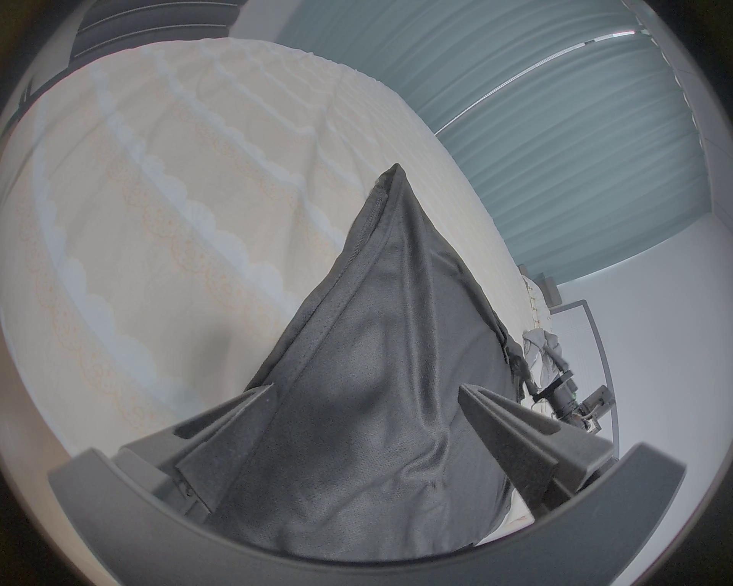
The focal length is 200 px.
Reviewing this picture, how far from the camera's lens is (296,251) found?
0.13 m

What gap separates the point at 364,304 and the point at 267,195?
0.11 m

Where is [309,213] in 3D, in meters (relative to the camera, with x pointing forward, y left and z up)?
(0.149, 0.045, 0.063)

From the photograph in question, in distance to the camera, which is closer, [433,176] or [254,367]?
[254,367]

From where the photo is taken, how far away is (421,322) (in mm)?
188

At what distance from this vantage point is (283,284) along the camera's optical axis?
116 millimetres

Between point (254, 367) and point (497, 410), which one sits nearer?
point (497, 410)

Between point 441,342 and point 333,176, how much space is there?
0.691 ft

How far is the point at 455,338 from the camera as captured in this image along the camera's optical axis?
0.23m

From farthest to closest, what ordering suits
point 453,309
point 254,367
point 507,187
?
point 507,187 → point 453,309 → point 254,367

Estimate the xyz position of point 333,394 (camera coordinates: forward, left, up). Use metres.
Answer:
(0.113, 0.020, -0.062)

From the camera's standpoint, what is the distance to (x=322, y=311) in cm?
12.6

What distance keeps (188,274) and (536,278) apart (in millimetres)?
2326

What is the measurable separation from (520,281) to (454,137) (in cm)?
108.3

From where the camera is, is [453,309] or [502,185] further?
[502,185]

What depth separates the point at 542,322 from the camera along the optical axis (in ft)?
3.37

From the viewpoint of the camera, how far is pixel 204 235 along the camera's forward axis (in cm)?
9.2

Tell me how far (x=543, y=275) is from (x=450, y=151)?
145.9 cm

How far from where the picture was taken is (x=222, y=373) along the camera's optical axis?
8.1 cm

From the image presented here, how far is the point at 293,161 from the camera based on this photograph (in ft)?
0.50

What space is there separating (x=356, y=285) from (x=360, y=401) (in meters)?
0.08

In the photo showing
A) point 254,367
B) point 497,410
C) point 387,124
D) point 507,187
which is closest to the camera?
point 497,410

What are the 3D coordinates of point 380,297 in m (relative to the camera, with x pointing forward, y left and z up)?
(0.162, -0.012, -0.004)
